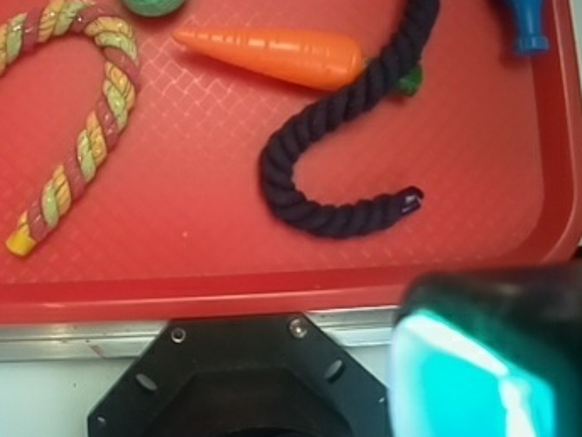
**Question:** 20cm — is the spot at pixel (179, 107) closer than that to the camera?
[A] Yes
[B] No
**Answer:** B

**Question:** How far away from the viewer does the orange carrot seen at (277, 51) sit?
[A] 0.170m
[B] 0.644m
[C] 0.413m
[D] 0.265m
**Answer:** D

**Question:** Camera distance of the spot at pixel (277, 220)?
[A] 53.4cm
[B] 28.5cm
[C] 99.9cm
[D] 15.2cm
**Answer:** B

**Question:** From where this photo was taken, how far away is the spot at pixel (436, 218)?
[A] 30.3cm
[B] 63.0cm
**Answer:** A

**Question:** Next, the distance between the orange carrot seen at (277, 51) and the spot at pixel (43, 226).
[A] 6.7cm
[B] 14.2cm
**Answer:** B

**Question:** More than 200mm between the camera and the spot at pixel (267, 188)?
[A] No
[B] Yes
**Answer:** B

